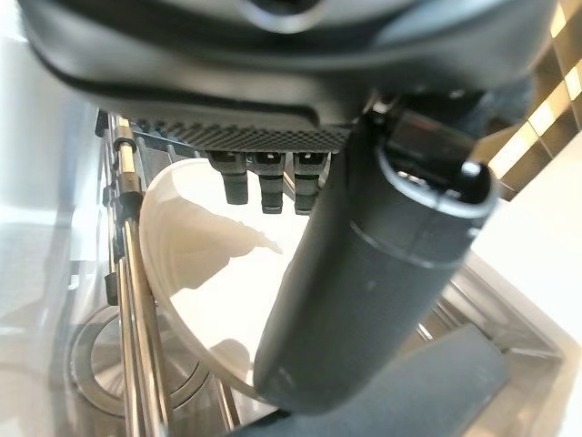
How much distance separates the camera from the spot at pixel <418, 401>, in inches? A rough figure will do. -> 6 in
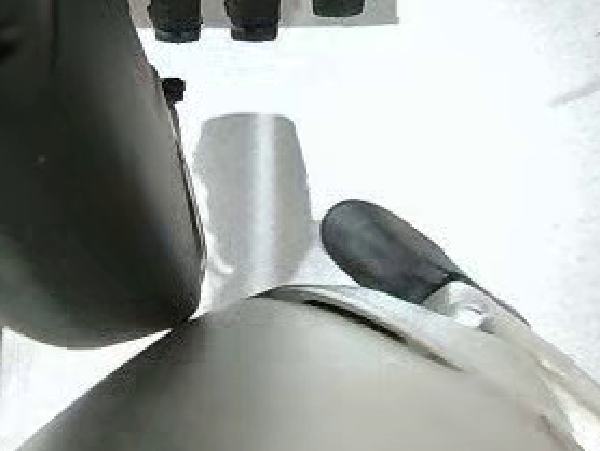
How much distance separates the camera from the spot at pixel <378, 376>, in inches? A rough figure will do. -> 4 in
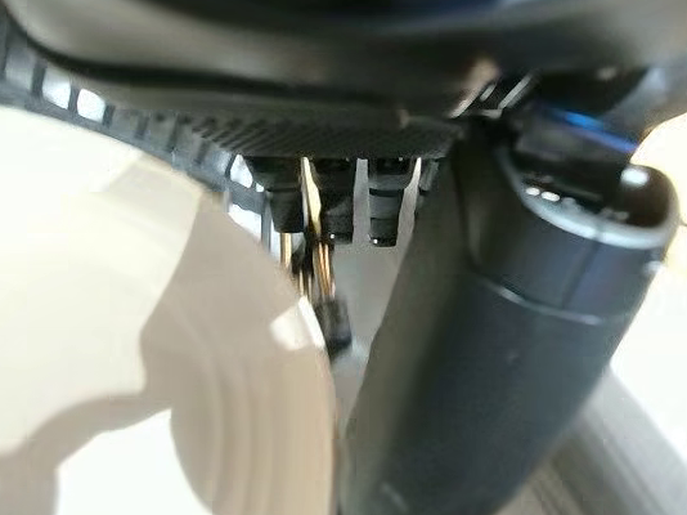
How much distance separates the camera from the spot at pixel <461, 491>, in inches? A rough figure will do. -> 3 in
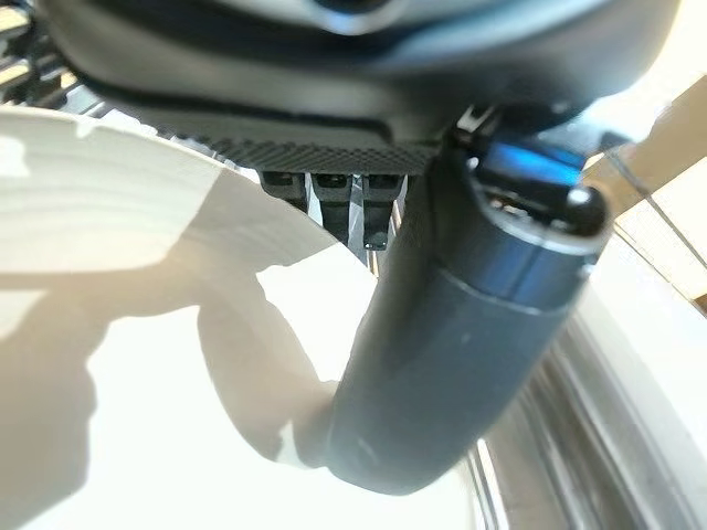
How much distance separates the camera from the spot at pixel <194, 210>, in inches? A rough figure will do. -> 5 in
